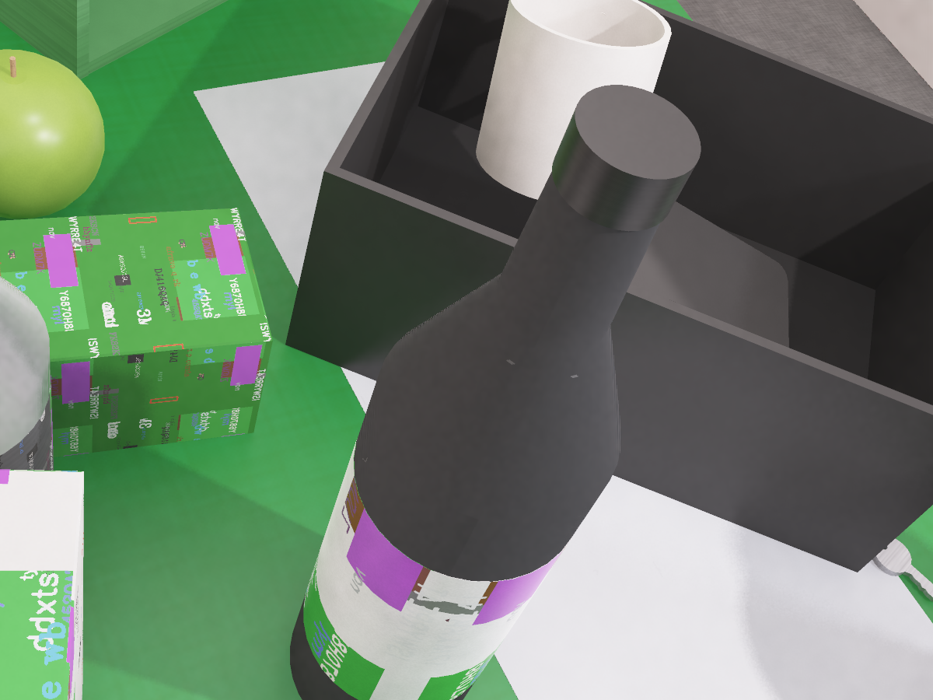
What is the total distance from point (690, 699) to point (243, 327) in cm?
25.0

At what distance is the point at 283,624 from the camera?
0.502 meters

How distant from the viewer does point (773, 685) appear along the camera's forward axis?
0.541 meters

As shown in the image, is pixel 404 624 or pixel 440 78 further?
pixel 440 78

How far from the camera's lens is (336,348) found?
576 mm

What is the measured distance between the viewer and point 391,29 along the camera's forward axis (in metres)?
0.749

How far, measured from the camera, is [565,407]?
1.054ft

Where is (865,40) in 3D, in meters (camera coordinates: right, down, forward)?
(0.690, -0.534, 2.090)

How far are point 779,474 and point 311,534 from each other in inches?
8.40

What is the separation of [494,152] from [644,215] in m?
0.295

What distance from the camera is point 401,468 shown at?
340 millimetres

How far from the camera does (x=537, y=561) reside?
36.6 centimetres

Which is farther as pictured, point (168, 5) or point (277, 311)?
point (168, 5)

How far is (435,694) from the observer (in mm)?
442

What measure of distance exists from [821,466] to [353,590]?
242mm

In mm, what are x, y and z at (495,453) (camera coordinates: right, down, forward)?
(8, 28, 326)

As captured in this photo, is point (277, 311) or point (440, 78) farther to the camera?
point (440, 78)
